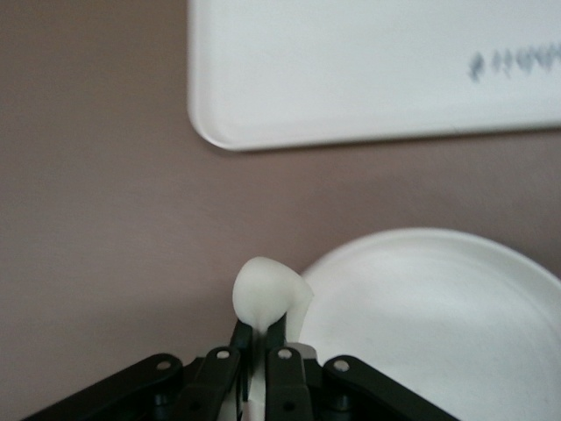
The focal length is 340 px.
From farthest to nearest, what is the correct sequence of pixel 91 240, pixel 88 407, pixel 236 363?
pixel 91 240 → pixel 236 363 → pixel 88 407

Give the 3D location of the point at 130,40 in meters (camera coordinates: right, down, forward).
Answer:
(-0.119, -0.134, 0.261)

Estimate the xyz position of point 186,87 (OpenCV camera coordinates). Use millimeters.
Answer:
(-71, -93, 249)

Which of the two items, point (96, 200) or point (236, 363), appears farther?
point (96, 200)

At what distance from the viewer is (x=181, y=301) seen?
23.5cm

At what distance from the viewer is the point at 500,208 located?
0.662ft

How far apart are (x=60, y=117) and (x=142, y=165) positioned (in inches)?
3.35

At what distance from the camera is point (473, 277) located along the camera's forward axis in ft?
0.63

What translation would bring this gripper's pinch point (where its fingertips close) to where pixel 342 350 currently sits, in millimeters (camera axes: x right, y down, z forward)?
(46, 20, 41)

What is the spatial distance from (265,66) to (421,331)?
199mm

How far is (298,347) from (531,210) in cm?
16.6

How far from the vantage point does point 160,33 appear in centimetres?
25.6

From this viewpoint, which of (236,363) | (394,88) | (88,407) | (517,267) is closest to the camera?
(88,407)

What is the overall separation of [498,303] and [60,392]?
0.30 meters

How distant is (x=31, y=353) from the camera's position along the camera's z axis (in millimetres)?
254

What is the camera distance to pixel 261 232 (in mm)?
228

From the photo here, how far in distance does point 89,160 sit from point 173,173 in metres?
0.07

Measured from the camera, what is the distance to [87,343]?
246 millimetres

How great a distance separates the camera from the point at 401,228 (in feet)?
0.69

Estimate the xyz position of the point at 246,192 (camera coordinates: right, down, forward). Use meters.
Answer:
(-0.025, -0.015, 0.233)

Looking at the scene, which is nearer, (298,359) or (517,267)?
(298,359)

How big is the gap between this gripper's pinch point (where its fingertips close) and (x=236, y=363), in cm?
5.1

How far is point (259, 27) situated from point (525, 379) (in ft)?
0.90

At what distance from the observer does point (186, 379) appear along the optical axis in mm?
113

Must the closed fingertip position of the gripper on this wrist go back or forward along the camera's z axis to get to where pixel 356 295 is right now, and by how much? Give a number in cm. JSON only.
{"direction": "forward", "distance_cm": 4.0}

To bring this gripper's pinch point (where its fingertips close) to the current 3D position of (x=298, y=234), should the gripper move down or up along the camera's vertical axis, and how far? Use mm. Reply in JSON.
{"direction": "up", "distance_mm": 49}

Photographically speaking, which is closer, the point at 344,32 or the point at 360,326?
the point at 360,326
